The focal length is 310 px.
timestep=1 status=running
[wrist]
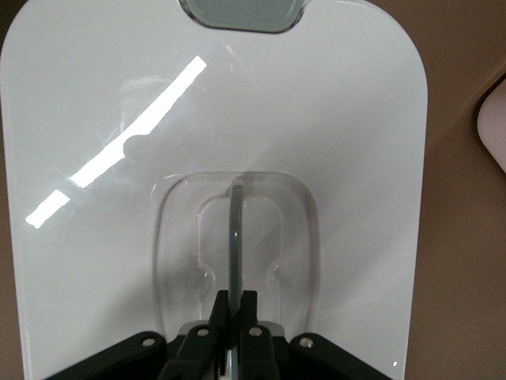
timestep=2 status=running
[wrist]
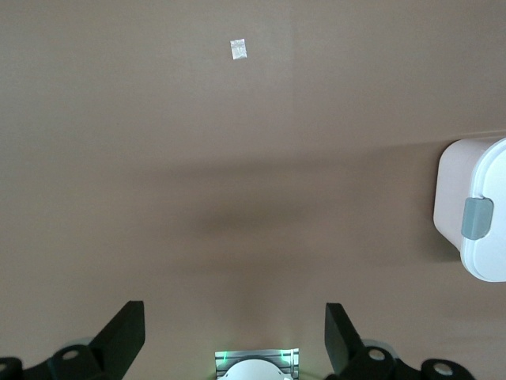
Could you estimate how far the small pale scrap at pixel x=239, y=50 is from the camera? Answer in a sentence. The small pale scrap at pixel x=239, y=50 is at a depth of 51.5 cm.
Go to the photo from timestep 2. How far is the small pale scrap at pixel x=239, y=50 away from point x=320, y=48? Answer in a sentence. The small pale scrap at pixel x=239, y=50 and point x=320, y=48 are 13.8 cm apart.
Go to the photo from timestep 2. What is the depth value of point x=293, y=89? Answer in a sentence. From where the picture was taken, point x=293, y=89 is about 53.7 cm away.
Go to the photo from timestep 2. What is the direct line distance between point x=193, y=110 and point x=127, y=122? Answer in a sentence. Measured point to point, point x=193, y=110 and point x=127, y=122 are 12.1 cm apart.
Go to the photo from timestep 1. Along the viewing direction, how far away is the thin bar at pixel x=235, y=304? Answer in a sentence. Looking through the camera, the thin bar at pixel x=235, y=304 is about 14.8 cm away.
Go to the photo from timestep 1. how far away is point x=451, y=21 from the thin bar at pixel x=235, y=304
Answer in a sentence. The actual distance between the thin bar at pixel x=235, y=304 and point x=451, y=21 is close to 40.6 cm.
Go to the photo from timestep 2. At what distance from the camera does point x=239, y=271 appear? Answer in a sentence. The distance from the camera to point x=239, y=271 comes out to 64.5 cm.
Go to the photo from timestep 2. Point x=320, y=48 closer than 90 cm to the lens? Yes.
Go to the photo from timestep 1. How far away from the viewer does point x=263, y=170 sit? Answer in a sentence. The distance from the camera to point x=263, y=170 comes out to 19.1 cm.
